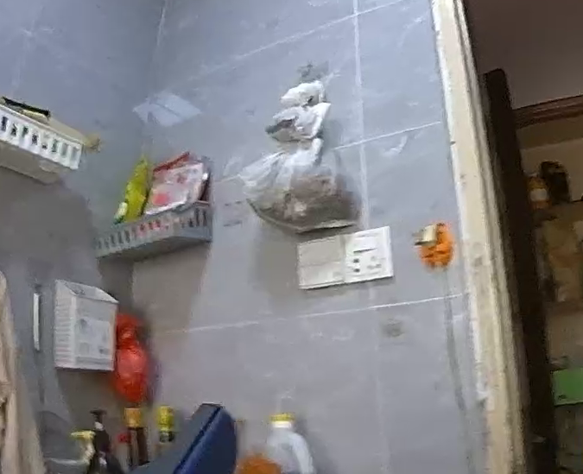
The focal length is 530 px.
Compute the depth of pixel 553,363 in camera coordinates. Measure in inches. 69.3 inches, roughly.
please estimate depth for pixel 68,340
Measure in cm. Around 93.3 centimeters.
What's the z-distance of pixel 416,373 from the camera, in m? It's 0.787 meters away.
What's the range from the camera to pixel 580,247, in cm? Depth: 184.5 centimeters.
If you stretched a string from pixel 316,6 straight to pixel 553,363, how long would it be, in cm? Best guess: 150.4 centimeters.
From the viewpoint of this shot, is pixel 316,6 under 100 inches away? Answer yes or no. yes
